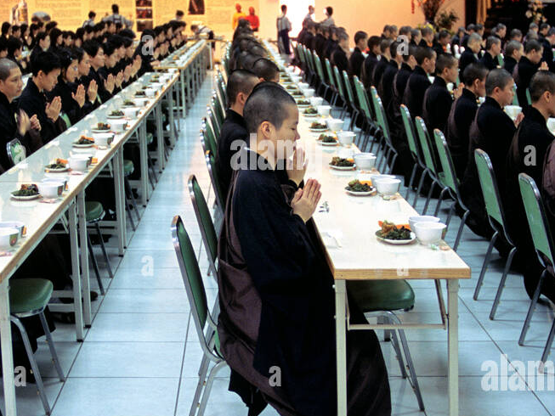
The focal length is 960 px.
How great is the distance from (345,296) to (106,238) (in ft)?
13.3

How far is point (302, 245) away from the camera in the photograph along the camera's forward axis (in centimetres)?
349

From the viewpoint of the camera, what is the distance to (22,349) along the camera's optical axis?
4.65 meters

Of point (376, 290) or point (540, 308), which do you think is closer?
point (376, 290)

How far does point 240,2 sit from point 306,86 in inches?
483

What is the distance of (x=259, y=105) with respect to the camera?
3.67 metres

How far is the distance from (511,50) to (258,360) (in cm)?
797

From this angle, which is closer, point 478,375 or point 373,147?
point 478,375

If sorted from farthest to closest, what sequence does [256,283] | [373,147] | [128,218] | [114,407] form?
[373,147], [128,218], [114,407], [256,283]

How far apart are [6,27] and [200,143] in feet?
16.6

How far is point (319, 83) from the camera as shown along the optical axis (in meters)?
15.0

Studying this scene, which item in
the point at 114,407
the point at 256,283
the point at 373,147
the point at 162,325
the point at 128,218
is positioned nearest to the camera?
the point at 256,283

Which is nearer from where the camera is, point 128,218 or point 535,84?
point 535,84

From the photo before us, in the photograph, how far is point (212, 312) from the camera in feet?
14.2

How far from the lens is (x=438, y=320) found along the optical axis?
529cm

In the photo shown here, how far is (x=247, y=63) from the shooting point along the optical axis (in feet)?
23.0

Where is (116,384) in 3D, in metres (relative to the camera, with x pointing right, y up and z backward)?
(-0.74, -0.82, -4.46)

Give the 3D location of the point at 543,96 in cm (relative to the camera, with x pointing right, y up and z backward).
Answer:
(146, 61, -528)

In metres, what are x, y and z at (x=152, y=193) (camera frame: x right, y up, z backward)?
(-1.18, 0.14, -9.06)

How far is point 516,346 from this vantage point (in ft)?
16.0

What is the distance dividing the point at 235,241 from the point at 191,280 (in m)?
0.22

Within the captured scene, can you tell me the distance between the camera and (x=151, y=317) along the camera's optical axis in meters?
5.43

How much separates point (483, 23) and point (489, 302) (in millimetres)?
17489
